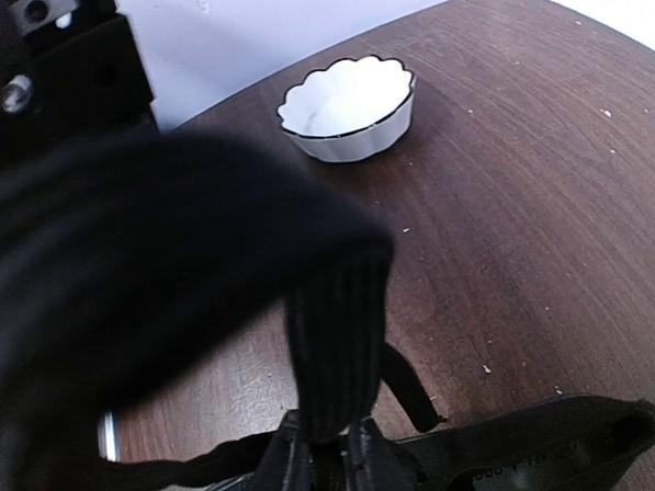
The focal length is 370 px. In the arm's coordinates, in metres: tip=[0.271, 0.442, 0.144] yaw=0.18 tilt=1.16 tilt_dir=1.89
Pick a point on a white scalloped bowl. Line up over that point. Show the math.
White scalloped bowl: at (349, 112)
Spot straight below the gripper: (327, 424)
Error right in the image: about -0.006 m (measured in the arm's xy plane; from this camera angle, the point appears right of the landing spot)
Error up in the image: about 0.328 m
Image right, in the arm's axes = (cos(yaw), sin(yaw)) = (cos(0.18), sin(0.18)) = (0.984, 0.179)
Image up, in the arm's axes = (-sin(yaw), cos(yaw)) = (-0.179, 0.984)
Move = error right * image right + error up * image up = -0.006 * (0.984, 0.179) + 0.328 * (-0.179, 0.984) = (-0.065, 0.322) m
Target = tip + move = (0.271, 0.442) + (-0.065, 0.322) = (0.206, 0.764) m
Length of the move = sqrt((-0.065)^2 + 0.322^2) = 0.328 m
Already lined up (within 0.02 m)? 0.328 >= 0.02, so no
